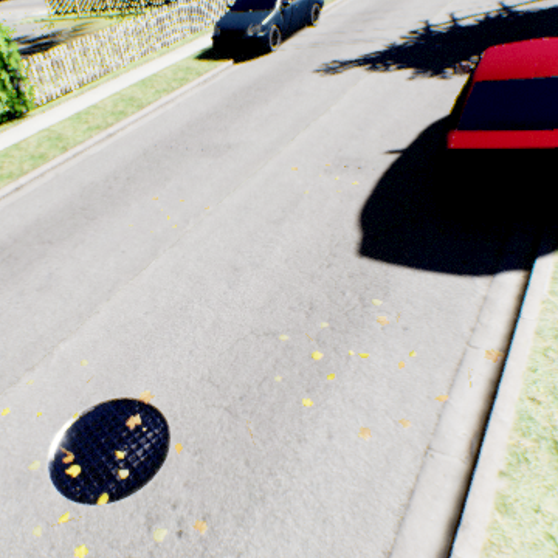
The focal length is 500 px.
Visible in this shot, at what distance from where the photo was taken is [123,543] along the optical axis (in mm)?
3671

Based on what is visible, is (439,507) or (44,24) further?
(44,24)

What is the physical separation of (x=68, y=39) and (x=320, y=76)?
620 inches

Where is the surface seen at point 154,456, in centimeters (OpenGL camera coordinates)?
(-113, -160, -429)

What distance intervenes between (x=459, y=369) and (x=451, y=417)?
59cm

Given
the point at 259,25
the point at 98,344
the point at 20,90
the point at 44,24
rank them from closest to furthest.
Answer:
the point at 98,344
the point at 20,90
the point at 259,25
the point at 44,24

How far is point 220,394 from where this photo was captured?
4838 millimetres

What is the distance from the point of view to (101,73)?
51.0 feet

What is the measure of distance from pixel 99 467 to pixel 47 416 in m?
0.93

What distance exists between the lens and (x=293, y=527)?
12.4 ft

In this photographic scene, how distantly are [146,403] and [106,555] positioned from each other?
147cm

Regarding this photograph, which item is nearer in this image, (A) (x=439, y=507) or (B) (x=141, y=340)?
(A) (x=439, y=507)

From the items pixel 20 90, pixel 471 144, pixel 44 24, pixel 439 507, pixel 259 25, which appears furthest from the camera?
pixel 44 24

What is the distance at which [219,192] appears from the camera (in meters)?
8.35

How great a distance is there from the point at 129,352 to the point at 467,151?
4514mm

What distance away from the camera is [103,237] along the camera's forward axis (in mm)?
7461

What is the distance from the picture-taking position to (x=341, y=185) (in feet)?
26.9

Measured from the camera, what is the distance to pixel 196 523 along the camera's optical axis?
3.80 meters

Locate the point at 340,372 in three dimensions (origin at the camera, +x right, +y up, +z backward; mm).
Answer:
(566, -933, -5015)

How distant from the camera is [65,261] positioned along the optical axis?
7.00 metres

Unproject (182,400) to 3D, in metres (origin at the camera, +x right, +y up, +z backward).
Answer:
(-0.98, -1.21, -4.79)

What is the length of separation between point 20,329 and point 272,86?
9.48 m

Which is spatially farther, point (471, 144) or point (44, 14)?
point (44, 14)
